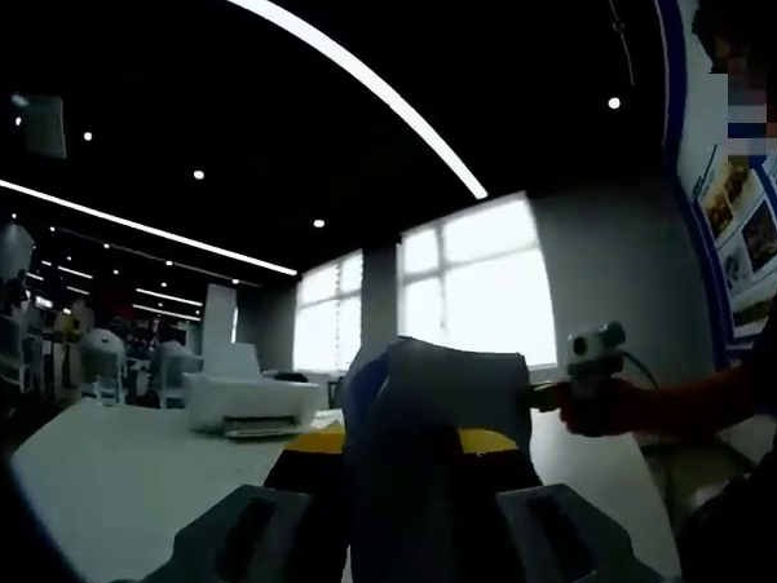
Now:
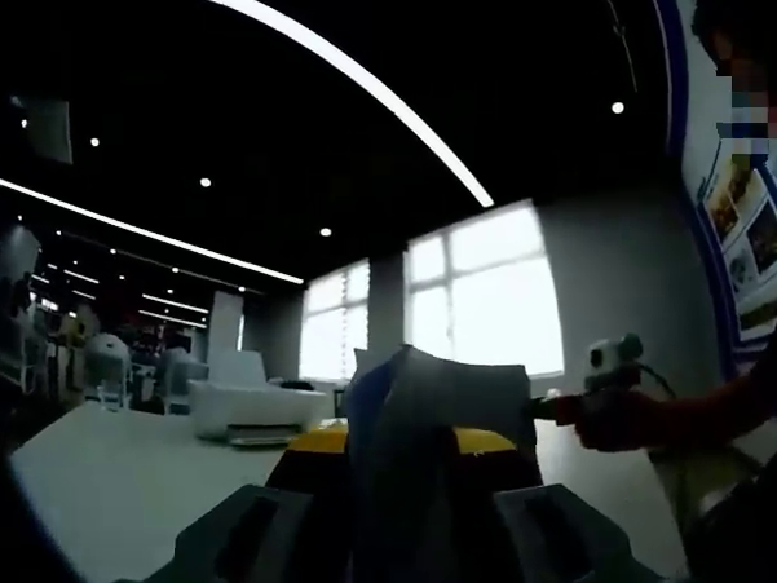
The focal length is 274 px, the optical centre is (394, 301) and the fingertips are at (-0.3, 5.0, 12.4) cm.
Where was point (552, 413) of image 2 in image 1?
[550, 403]
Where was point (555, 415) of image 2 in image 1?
[549, 405]
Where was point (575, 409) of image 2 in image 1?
[568, 397]
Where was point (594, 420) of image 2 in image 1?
[582, 410]
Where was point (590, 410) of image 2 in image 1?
[578, 397]
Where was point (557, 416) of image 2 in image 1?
[546, 406]
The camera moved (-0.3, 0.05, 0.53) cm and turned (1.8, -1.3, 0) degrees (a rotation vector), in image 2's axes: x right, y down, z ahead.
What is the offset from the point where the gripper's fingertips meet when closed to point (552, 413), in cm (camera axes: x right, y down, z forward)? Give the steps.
In image 1: (550, 403)
Lens distortion: too large to triangulate
Depth by eye ≈ 24.3 cm
Right of the camera ≈ 17.2 cm
Down from the camera ≈ 12.1 cm
From the fingertips = (right, down, depth) − fingertips = (17.2, 12.1, 24.3) − (-0.3, 5.0, 12.4) = (17.5, 7.1, 11.9) cm
If I closed now, would that point be between the fingertips? no
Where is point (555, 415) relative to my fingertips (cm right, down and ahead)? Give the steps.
In image 1: (549, 405)
Lens distortion: too large to triangulate
Depth by eye ≈ 24.1 cm
Right of the camera ≈ 17.5 cm
Down from the camera ≈ 12.4 cm
From the fingertips = (right, down, depth) − fingertips = (17.5, 12.4, 24.1) − (-0.3, 5.0, 12.4) = (17.8, 7.4, 11.7) cm
If I closed now, would that point be between the fingertips? no
